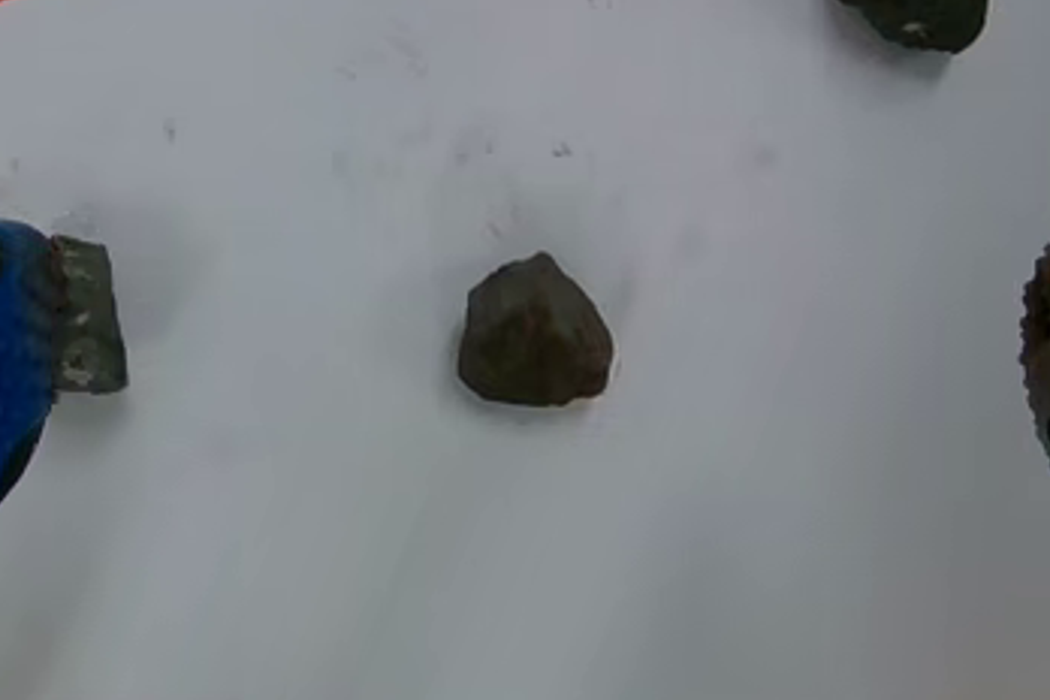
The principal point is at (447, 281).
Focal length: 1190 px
What translation vector, in mm, points from the camera to the dark stone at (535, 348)? Axes: x right, y down, z forward.
(14, 11, 193)
